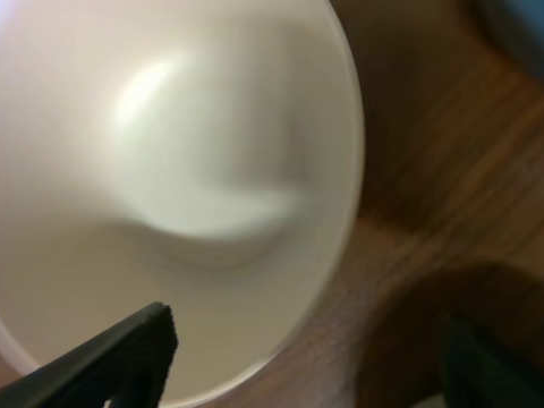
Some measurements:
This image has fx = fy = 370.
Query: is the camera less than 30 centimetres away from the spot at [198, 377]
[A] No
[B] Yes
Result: B
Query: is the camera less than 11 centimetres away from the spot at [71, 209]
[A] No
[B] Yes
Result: A
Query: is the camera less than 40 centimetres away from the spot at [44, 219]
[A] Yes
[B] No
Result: A
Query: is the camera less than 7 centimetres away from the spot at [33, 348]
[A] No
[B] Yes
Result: A
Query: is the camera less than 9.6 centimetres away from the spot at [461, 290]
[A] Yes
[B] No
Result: B
